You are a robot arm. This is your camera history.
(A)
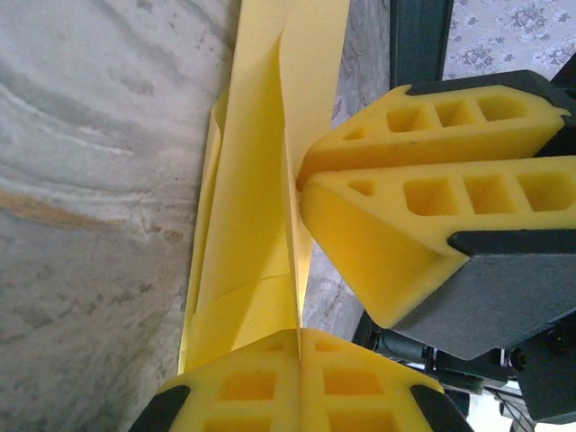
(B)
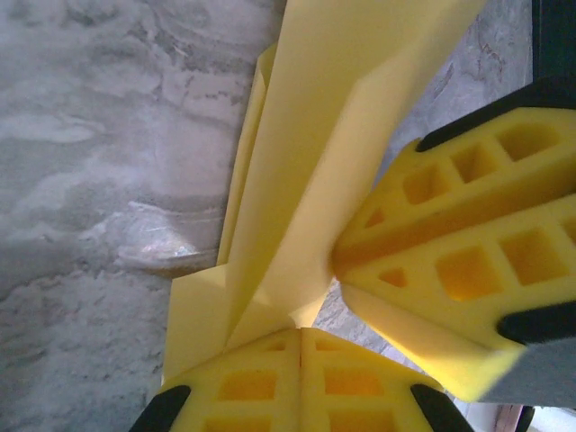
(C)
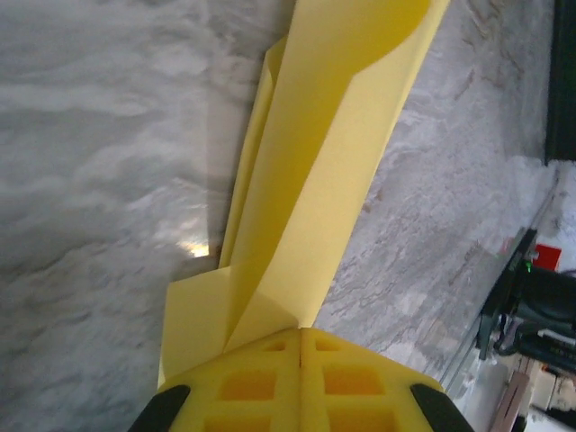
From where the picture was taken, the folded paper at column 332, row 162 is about 6.7 cm away.
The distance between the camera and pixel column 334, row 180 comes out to 7.0 cm.
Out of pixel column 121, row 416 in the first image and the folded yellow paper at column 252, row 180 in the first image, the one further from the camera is the folded yellow paper at column 252, row 180 in the first image.
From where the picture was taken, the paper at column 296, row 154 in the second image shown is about 6.6 cm away.
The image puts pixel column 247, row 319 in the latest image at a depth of 7.3 cm.
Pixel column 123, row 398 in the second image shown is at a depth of 6.2 cm.
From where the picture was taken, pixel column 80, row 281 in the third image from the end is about 5.0 cm away.
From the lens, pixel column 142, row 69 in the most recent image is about 5.1 cm away.
